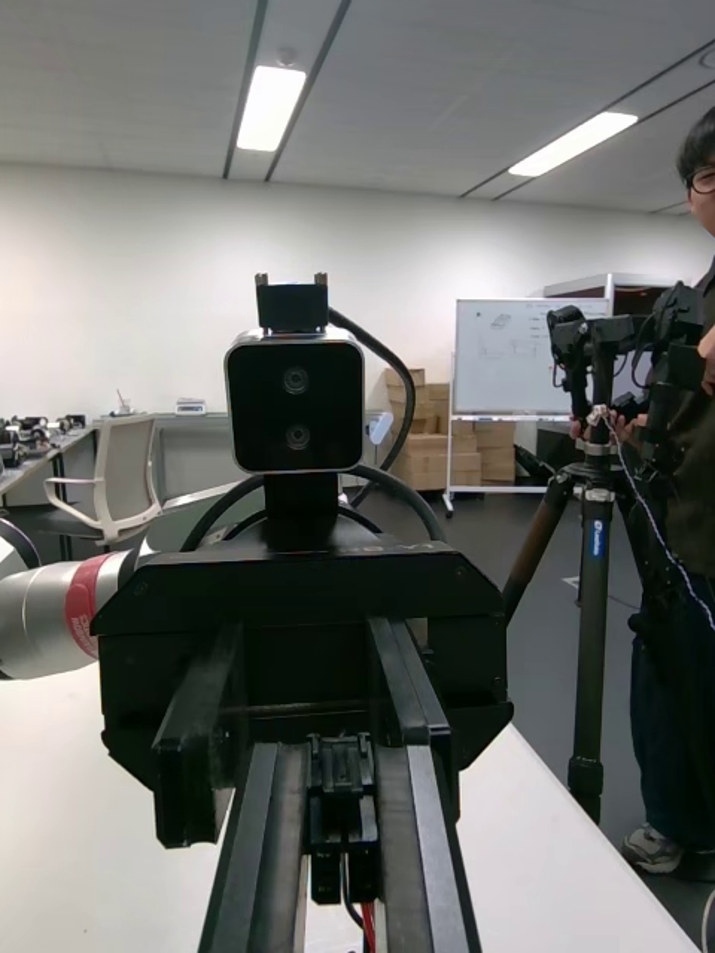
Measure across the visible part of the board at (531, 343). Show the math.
Actual size ≈ 99.2 cm
Edges: (531, 298), (531, 413)
Size in pixels = 413 - 298 = 115 px
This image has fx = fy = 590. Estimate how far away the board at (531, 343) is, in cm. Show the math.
Distance = focal length · actual size / size in pixels = 590 · 99.2 / 115 = 508.9 cm
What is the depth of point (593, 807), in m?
0.923
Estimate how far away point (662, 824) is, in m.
1.436
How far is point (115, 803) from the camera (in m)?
0.634
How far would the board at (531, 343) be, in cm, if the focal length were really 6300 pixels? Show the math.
Distance = focal length · actual size / size in pixels = 6300 · 99.2 / 115 = 5434.4 cm
